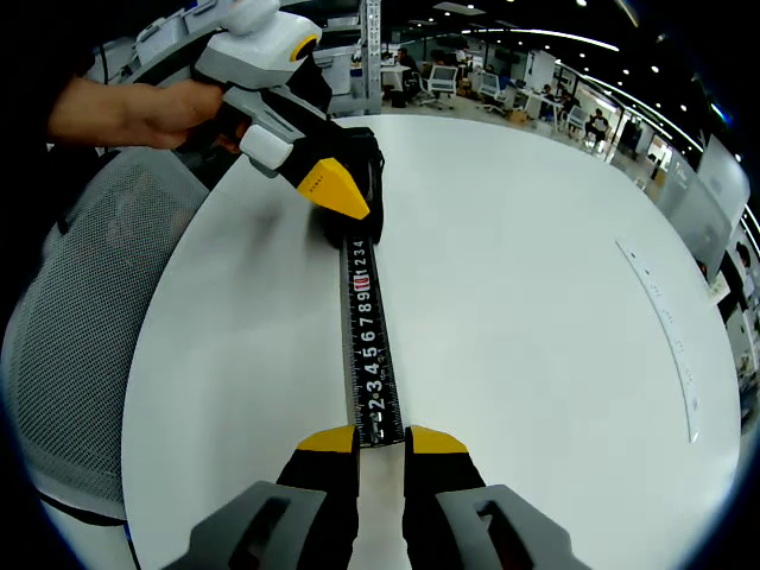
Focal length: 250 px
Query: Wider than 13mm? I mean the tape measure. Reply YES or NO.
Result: YES.
